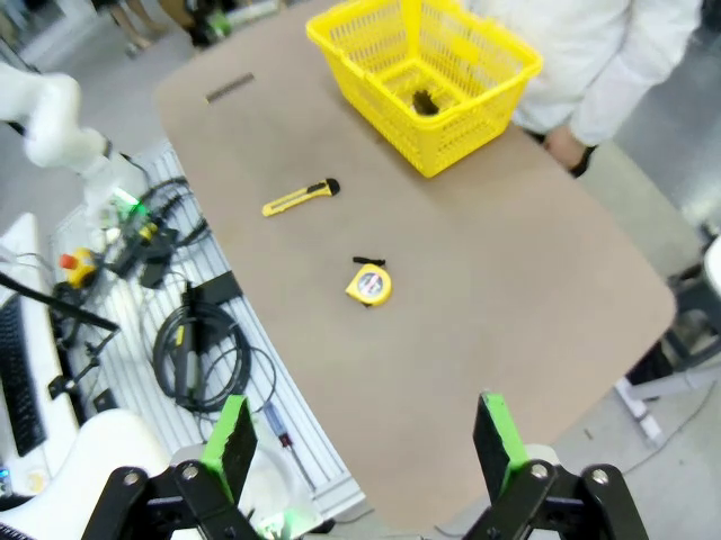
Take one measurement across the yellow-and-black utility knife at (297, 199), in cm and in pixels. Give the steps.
Actual span: about 14.4 cm
Edges: (262, 214), (338, 184)
Apparent span = sqrt((338 - 262)^2 + (214 - 184)^2) = 82 px
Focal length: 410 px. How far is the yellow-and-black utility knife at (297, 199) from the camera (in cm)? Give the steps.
Distance = focal length * actual span / apparent span = 410 * 14.4 / 82 = 72.0 cm
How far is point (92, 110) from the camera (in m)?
2.412
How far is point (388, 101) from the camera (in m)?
0.549
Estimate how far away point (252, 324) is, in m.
0.796
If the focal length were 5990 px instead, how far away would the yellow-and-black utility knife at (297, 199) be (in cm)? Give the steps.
Distance = focal length * actual span / apparent span = 5990 * 14.4 / 82 = 1051.9 cm
